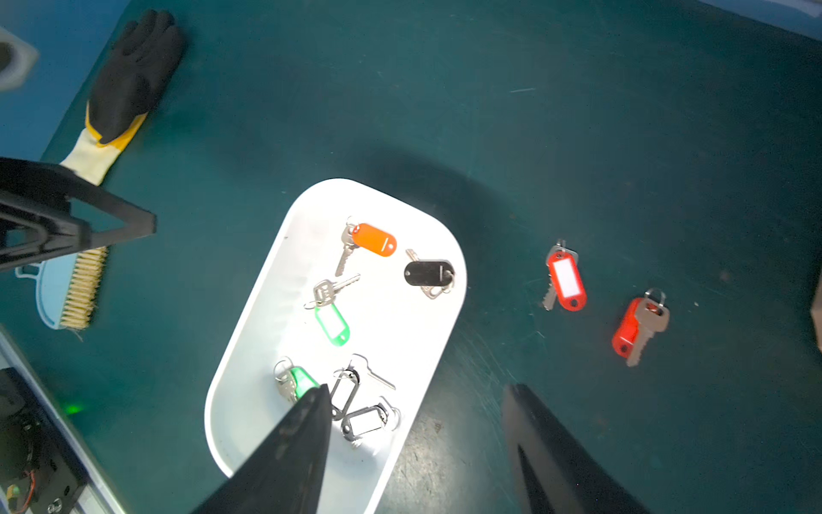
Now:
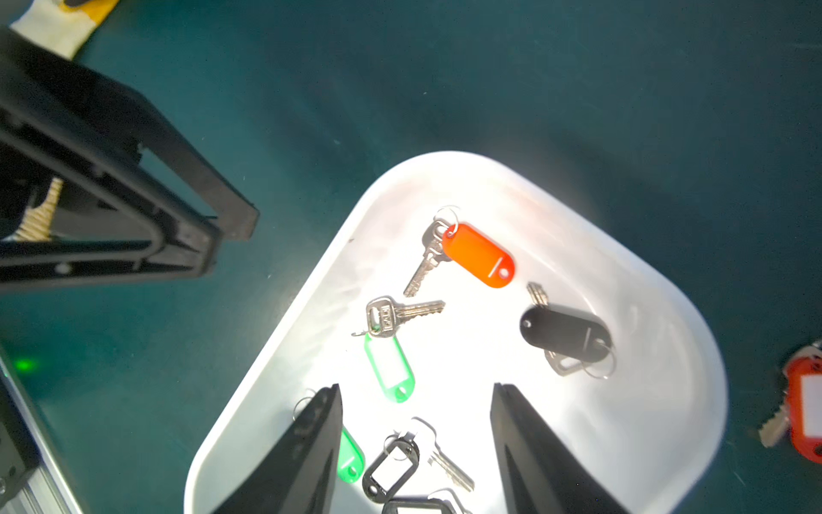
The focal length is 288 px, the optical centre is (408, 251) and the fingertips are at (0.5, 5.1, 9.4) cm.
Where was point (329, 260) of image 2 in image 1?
[274, 252]
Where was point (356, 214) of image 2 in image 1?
[286, 223]
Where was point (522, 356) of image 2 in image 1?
[410, 294]
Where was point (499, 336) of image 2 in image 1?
[396, 286]
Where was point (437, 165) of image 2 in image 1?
[329, 189]
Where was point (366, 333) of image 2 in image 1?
[315, 306]
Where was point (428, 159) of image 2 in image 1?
[321, 186]
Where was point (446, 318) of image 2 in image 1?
[364, 284]
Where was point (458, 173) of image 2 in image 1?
[340, 192]
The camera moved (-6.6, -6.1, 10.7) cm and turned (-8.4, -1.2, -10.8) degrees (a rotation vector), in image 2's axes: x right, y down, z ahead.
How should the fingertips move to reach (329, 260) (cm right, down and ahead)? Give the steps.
In image 1: (274, 252)
Lens distortion: small
Without the rotation = (274, 252) rotated by (8.4, 1.2, 10.8) degrees = (285, 185)
Parallax in y = 185 - 260 = -75 px
Pixels from centre = 185 - 251 = -66 px
Depth = (focal length * move down - pixels from centre * move ahead) / parallax = (288 * (-6.1) - (-66) * 10.7) / (-75) = (-1756.8 - (-706.2)) / (-75) = -1050.6 / (-75) = 14.0 cm
Right of the camera = (x - centre x) * depth / focal length = (329 - 408) * 14.0 / 288 = -3.8 cm
Down from the camera = (y - centre y) * depth / focal length = (260 - 251) * 14.0 / 288 = 0.4 cm
From the fingertips = (right, down, depth) - fingertips = (-3.8, 0.4, 14.0) - (0.5, 5.1, 9.4) = (-4.3, -4.7, 4.6) cm
Between the fingers? no
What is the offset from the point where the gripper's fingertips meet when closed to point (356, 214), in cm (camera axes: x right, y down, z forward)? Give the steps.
In image 1: (286, 223)
Lens distortion: small
Without the rotation = (286, 223) rotated by (8.4, 1.2, 10.8) degrees = (301, 157)
Parallax in y = 157 - 214 = -57 px
Pixels from centre = 157 - 251 = -94 px
Depth = (focal length * move down - pixels from centre * move ahead) / parallax = (288 * (-6.1) - (-94) * 10.7) / (-57) = (-1756.8 - (-1005.8)) / (-57) = -751 / (-57) = 13.2 cm
Right of the camera ≈ -2.4 cm
Down from the camera ≈ -1.5 cm
From the fingertips = (right, down, depth) - fingertips = (-2.4, -1.5, 13.2) - (0.5, 5.1, 9.4) = (-2.9, -6.6, 3.8) cm
Between the fingers? no
